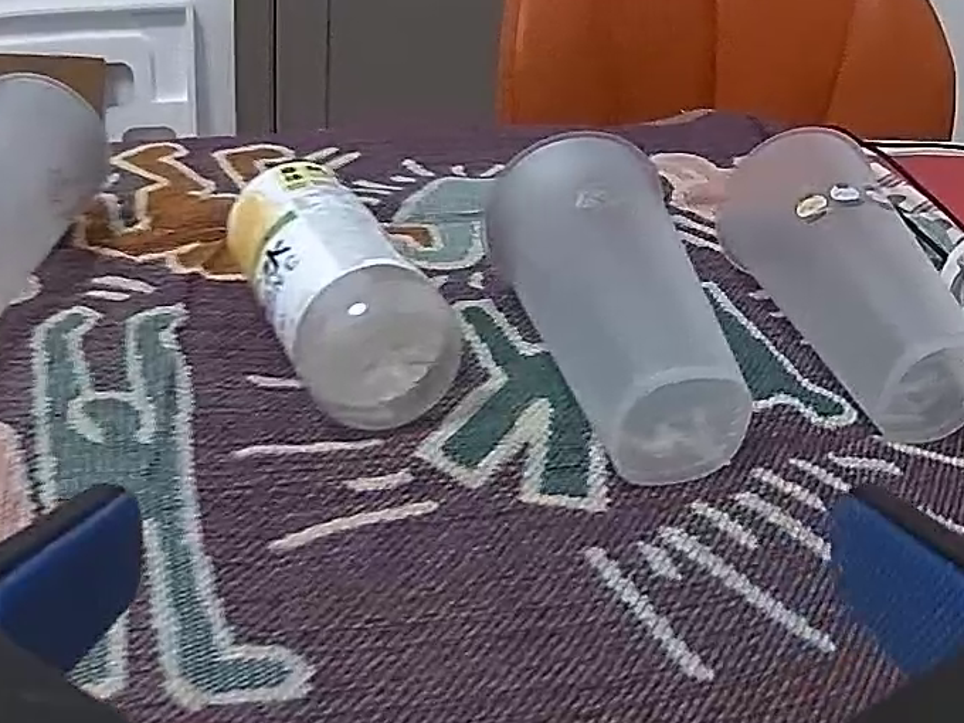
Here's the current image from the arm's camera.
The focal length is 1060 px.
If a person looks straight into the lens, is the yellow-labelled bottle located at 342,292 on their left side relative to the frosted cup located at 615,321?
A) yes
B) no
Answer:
B) no
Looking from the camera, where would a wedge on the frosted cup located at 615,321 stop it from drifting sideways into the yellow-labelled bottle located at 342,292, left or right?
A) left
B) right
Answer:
A) left
